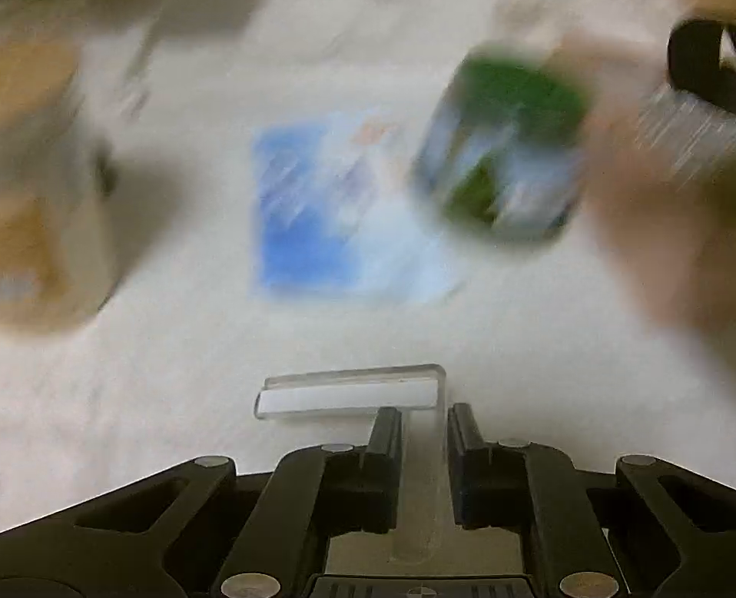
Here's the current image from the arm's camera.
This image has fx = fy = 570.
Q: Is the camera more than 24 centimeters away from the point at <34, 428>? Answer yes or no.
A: no
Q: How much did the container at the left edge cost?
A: I can't tell its price from the picture.
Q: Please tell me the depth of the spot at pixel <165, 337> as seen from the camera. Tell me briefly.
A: About 21.2 centimeters.
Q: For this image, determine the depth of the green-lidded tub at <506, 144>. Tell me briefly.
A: Roughly 24.1 centimeters from the viewpoint.
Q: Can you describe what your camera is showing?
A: Past my black gripper and a clear plastic T-shaped piece, I see a blurry pale surface with a blue and white flat item, a green-topped container by someone's hand or arm, and a beige container on the left.
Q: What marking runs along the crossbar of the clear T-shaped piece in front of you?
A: A plain white strip runs along it.
